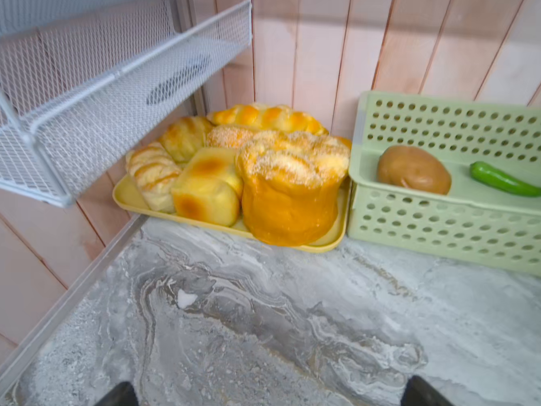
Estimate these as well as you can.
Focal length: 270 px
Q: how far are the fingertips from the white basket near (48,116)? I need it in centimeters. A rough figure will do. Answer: Approximately 16 centimeters.
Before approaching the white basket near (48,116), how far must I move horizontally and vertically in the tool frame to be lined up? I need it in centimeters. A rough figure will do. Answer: Left: 11 centimeters, up: 8 centimeters.
